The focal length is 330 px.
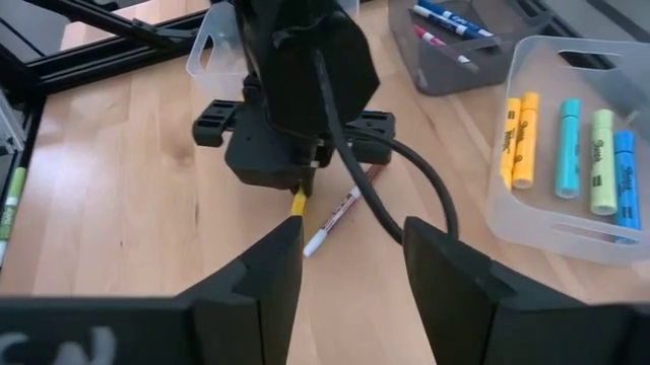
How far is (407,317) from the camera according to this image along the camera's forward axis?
288 mm

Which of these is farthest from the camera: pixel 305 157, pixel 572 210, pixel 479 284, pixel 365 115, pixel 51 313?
pixel 572 210

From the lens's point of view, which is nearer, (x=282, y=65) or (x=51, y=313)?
(x=51, y=313)

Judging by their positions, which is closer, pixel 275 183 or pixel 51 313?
pixel 51 313

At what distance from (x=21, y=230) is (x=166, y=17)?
1.323ft

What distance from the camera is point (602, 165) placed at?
1.024 feet

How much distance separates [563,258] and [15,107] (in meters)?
0.720

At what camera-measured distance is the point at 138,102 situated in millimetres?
476

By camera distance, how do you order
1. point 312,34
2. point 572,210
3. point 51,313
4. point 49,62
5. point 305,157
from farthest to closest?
1. point 49,62
2. point 572,210
3. point 305,157
4. point 312,34
5. point 51,313

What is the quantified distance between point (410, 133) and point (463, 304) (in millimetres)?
332

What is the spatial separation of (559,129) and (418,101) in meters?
0.153

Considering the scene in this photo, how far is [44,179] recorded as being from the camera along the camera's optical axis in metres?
0.426

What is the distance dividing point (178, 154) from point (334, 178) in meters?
0.204

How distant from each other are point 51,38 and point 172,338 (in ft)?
2.481

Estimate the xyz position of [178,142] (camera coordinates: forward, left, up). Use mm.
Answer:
(427, 190, 50)

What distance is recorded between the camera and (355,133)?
26.9 centimetres

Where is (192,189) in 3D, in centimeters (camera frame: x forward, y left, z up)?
(38.7, 15.5, -0.9)

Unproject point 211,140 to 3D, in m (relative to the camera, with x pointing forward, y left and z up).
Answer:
(0.294, 0.101, 0.036)

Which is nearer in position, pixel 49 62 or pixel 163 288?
pixel 163 288

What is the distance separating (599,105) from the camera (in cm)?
35.9

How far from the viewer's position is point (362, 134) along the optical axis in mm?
268

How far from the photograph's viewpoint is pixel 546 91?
376 millimetres

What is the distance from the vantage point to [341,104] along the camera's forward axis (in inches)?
7.41
